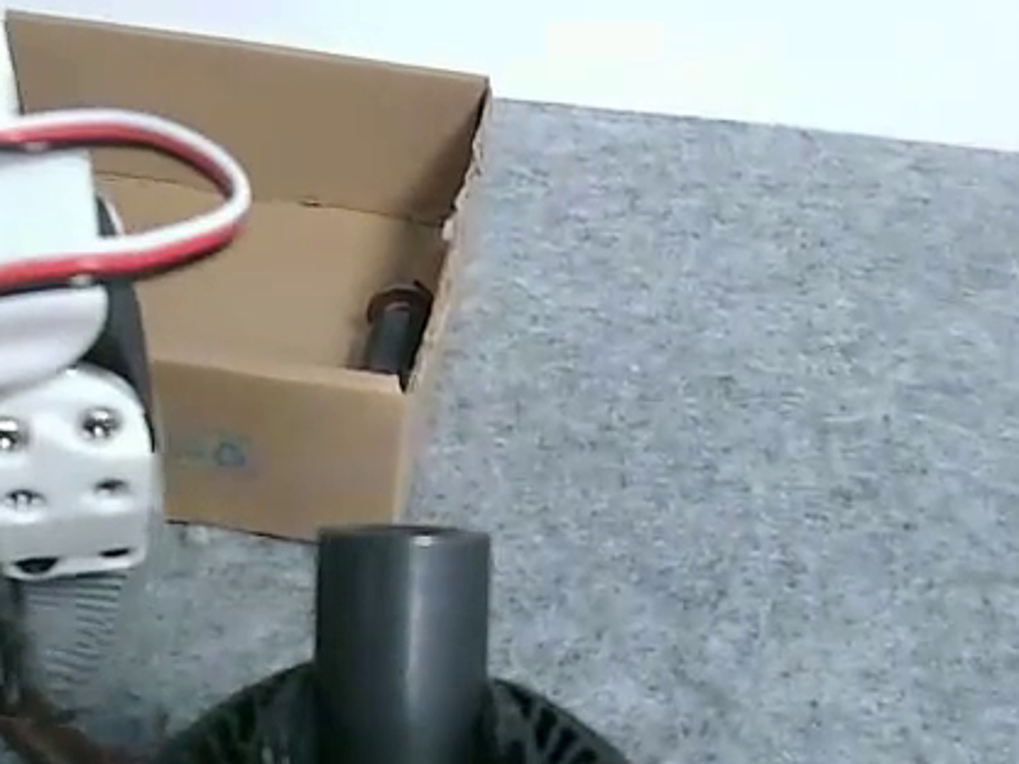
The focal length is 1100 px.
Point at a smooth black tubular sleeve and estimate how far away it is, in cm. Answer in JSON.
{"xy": [398, 588], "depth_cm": 12.1}
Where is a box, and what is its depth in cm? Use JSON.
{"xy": [290, 444], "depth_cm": 24.0}
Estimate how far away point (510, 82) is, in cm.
43.1
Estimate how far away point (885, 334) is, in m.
0.339
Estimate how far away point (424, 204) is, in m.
0.357
